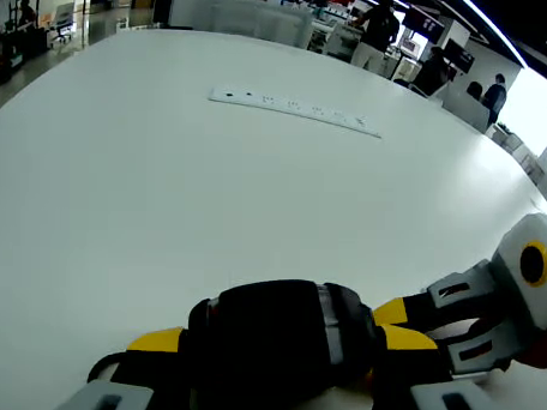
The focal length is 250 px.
For this image, determine the depth of the spot at pixel column 149, row 255. [millimeters]
Answer: It's about 165mm away.
Report the depth value at the spot at pixel column 450, row 67. [millimeters]
Answer: The depth is 2634mm.
Work out how far the spot at pixel column 392, row 54 is from the camera's viewpoint. [millimeters]
Answer: Maybe 2763mm.
camera to the spot at pixel column 326, row 315 longer than camera to the spot at pixel column 406, row 65? (yes/no)
Answer: no
Relative to the camera, is the spot at pixel column 343, row 125 farther off than the spot at pixel column 296, row 190? (yes/no)
Answer: yes
How far is the spot at pixel column 406, row 65 from the spot at pixel column 296, row 190 in millimeters?
Answer: Estimated: 3867mm.
